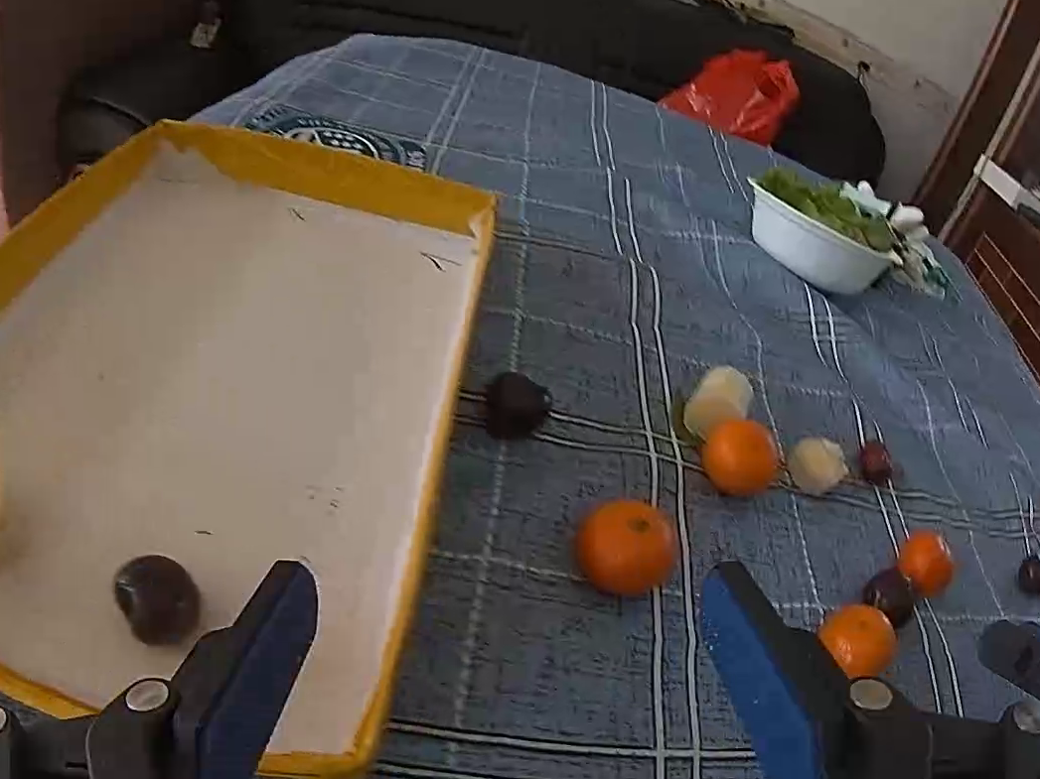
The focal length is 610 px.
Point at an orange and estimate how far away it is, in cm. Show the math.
Location: (625, 545)
Opposite edges: (575, 548), (675, 548)
Size in pixels = 675 - 575 = 100 px
Physical size ≈ 3.8 cm
Depth = focal length × physical size / size in pixels = 610 × 3.8 / 100 = 23.2 cm
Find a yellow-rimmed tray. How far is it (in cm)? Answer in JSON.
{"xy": [206, 361], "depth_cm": 25.1}
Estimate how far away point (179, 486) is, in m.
0.21
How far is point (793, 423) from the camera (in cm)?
33.7
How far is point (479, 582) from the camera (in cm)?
21.9
